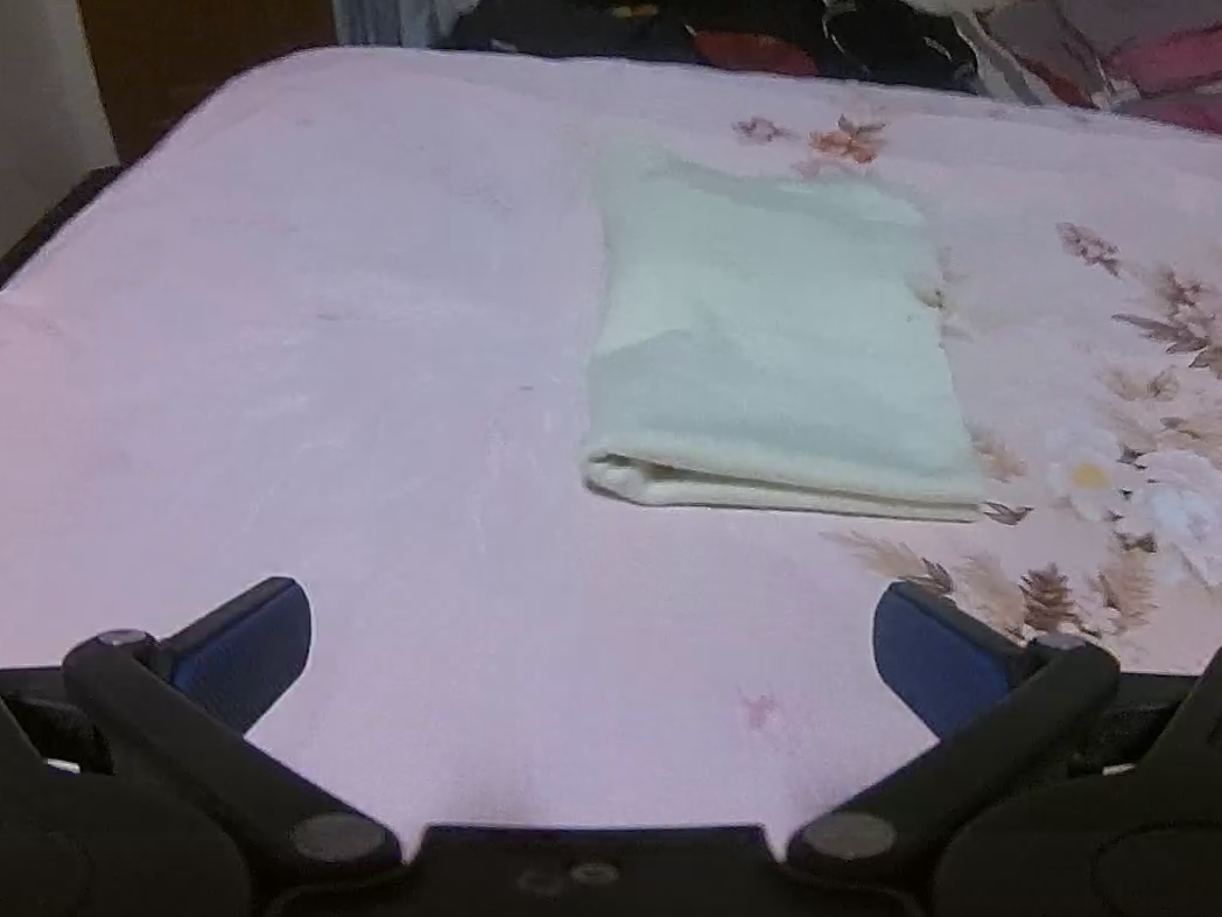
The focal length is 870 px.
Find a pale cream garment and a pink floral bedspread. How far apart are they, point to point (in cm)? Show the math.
Pale cream garment: at (770, 338), depth ≈ 47.3 cm
Pink floral bedspread: at (268, 350), depth ≈ 45.4 cm
Gap in the image plane ≈ 27.6 cm
Depth gap = 47.3 - 45.4 = 1.9 cm
Distance = sqrt(gap in the image plane^2 + depth gap^2) = sqrt(27.6^2 + 1.9^2) = 27.7 cm
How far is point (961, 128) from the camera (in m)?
0.687
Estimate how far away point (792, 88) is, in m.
0.748
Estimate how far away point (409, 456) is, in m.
0.404
